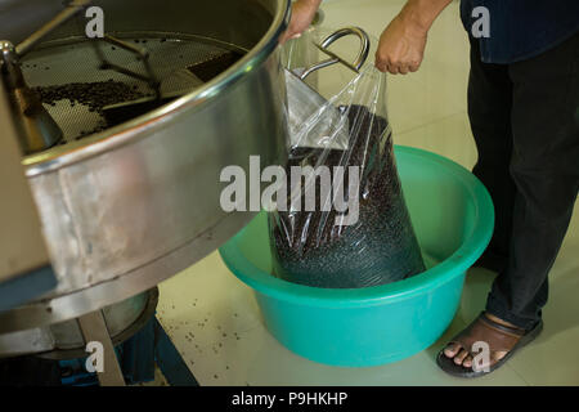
Would you say the green plastic basin is wider than 40 centimeters? Reply YES or NO.
YES
Would you say the brown sandal is wider than 20 centimeters? Reply YES or NO.
NO
Determine the distance from the brown sandal at (492, 339) to the green plastic basin at (380, 307). Roughly is fine.
About 29 centimeters
What's the distance to the green plastic basin from the camera position? Roughly is fine.
About 197 centimeters
